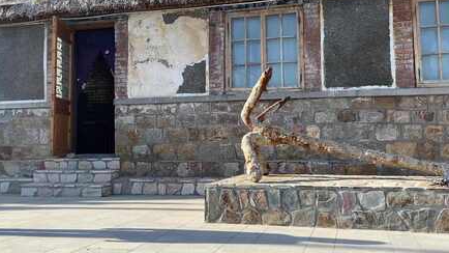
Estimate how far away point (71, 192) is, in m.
7.80
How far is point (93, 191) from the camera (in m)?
7.68
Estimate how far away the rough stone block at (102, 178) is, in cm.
796.1
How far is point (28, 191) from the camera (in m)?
7.93
